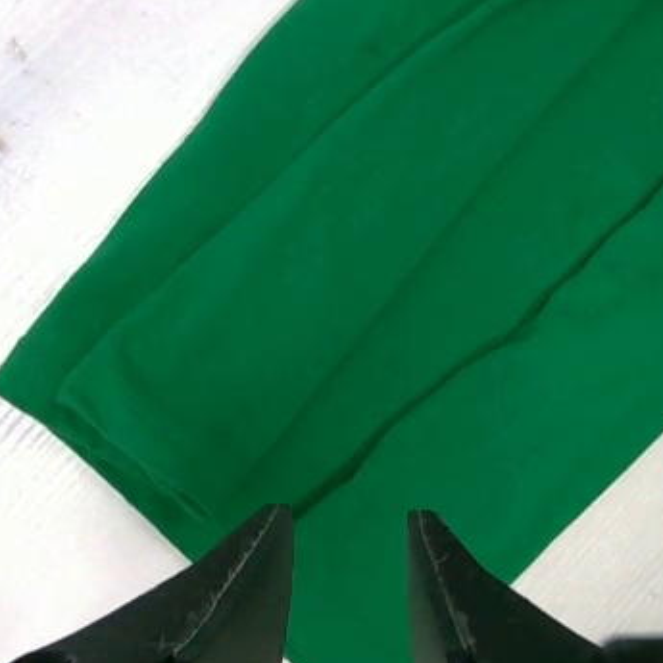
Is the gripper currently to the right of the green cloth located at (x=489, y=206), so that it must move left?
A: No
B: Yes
A
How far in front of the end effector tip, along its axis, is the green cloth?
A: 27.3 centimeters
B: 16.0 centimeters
B
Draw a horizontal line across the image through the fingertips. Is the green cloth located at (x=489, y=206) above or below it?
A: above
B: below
A
